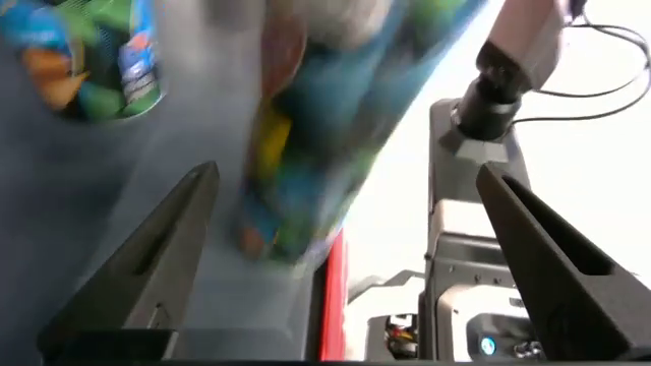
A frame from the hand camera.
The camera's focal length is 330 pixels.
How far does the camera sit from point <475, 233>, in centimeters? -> That's 44.1 centimeters.
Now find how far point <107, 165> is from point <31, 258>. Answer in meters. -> Looks like 0.067 meters.
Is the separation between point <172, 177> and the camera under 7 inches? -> Nope.
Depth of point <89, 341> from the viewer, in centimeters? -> 6.2 centimeters or so.
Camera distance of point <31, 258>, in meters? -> I'd say 0.181 meters.
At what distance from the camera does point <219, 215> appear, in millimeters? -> 211 millimeters from the camera.
